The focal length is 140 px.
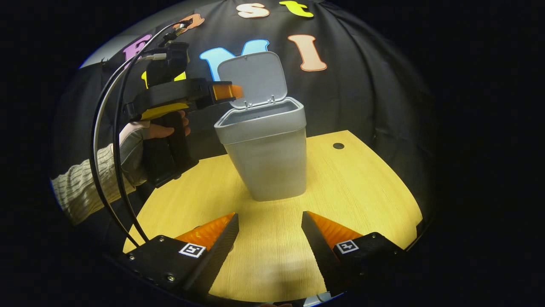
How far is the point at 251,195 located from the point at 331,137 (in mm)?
507

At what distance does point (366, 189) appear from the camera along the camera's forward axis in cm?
33.2

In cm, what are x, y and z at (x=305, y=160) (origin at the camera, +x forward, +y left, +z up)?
(32.7, -9.0, -1.1)

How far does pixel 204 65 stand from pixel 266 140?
1.920ft

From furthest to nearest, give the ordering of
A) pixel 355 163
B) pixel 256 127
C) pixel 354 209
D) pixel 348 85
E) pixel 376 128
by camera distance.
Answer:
pixel 376 128 → pixel 348 85 → pixel 355 163 → pixel 354 209 → pixel 256 127

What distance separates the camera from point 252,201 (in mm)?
396

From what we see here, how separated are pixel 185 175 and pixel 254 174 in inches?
18.05

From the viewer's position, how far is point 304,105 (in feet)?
1.965

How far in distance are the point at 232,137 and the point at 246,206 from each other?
0.796 feet

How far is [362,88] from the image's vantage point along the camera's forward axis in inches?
20.47

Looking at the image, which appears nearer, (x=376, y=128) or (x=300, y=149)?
(x=300, y=149)

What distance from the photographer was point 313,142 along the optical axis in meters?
0.632

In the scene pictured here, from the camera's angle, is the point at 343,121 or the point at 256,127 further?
the point at 343,121

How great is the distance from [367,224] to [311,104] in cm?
60.5

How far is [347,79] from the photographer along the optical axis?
0.507m

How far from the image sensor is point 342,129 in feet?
2.209

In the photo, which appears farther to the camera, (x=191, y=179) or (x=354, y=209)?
(x=191, y=179)

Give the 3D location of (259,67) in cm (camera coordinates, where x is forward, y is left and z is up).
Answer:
(30.8, 2.8, 29.1)

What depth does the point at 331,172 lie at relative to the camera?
43.7 cm

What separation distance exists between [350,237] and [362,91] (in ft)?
2.616

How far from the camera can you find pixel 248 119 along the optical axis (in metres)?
0.406

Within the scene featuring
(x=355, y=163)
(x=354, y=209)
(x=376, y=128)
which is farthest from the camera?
(x=376, y=128)

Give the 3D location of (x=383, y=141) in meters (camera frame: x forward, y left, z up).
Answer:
(0.596, -0.689, 0.107)
